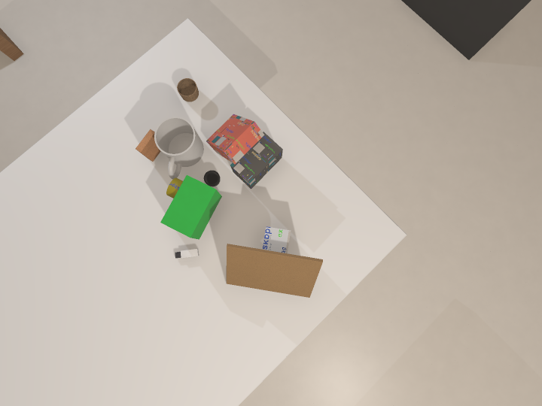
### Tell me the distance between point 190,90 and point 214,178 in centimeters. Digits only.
20

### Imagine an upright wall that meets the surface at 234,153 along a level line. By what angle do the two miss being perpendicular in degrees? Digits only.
44

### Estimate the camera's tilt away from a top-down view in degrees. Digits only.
9

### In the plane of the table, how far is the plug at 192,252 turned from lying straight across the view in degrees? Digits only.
8

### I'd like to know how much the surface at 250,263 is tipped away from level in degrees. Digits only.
54

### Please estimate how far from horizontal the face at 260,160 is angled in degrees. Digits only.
0

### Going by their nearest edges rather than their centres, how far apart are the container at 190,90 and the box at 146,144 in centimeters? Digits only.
10

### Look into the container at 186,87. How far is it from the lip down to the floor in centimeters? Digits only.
2

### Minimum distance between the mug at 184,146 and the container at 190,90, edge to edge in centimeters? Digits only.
7

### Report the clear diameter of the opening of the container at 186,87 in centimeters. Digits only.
4

